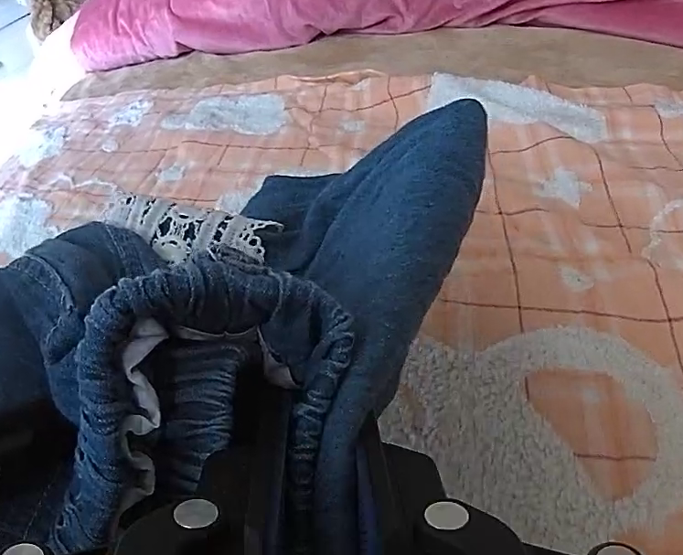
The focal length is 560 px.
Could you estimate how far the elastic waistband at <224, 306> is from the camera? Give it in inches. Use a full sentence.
The z-distance from the camera to the elastic waistband at <224, 306> is 4.5 inches.
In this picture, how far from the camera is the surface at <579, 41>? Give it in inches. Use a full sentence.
The camera is separated from the surface at <579, 41> by 21.5 inches.
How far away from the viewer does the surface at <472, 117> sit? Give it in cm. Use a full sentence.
The range from the camera to the surface at <472, 117> is 16.7 centimetres.
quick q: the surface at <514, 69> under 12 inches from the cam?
No
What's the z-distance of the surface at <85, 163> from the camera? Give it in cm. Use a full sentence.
From the viewpoint of this photo, the surface at <85, 163> is 51.8 centimetres away.
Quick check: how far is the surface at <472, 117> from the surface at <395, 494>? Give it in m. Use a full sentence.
From the surface at <472, 117> to the surface at <395, 494> it is 0.122 metres.
